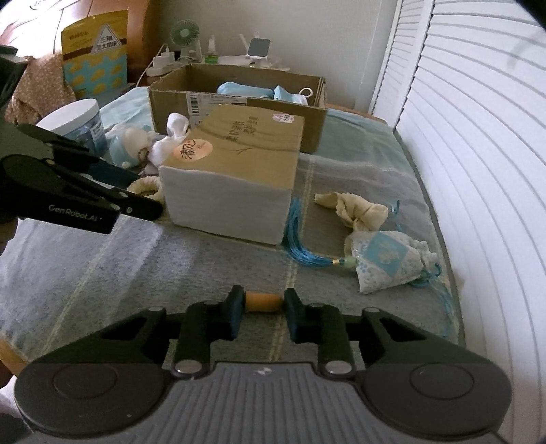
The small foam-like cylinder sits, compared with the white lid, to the right in the photo.
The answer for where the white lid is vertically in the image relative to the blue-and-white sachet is up.
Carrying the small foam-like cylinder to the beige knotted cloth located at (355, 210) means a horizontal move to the right in the frame.
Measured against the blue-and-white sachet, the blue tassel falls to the left in the image.
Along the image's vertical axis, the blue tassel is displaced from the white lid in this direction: down.
